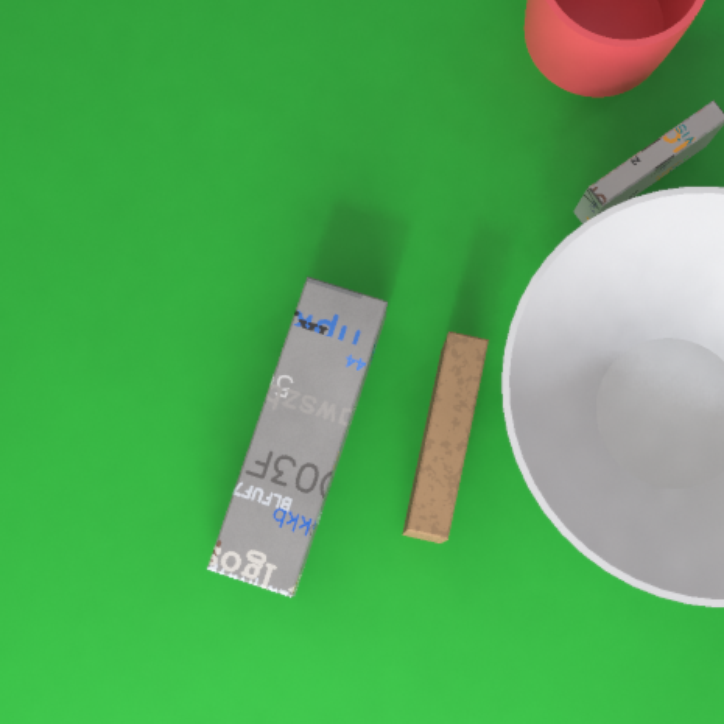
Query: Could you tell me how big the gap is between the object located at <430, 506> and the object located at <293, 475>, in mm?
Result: 26
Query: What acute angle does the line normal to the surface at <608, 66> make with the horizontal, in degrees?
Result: 3
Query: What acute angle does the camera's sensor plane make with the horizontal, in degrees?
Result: 11
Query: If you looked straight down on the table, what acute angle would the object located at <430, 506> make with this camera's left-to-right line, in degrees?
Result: 78
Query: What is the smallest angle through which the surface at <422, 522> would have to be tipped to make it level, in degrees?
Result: 1
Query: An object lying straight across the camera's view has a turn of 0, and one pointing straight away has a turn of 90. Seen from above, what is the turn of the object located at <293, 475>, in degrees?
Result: 72
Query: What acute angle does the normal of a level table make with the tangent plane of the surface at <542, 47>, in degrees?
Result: 4
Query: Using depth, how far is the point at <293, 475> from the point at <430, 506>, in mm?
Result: 55
